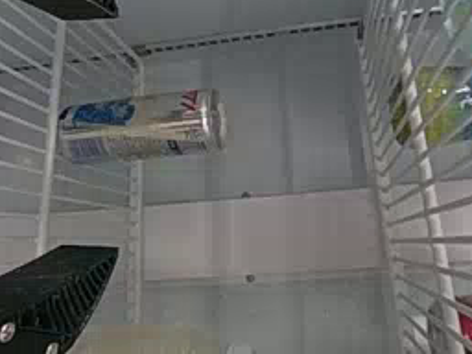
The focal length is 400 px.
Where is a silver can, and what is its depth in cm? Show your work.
Position in the image: (159, 126)
Endpoints: (138, 97), (145, 158)
Apparent size = sqrt((145 - 138)^2 + (158 - 97)^2) = 61 px
True size: about 4.9 cm
Distance = focal length * true size / apparent size = 400 * 4.9 / 61 = 32.1 cm
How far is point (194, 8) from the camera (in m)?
0.42
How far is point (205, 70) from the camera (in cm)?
51.8
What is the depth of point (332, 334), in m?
0.41
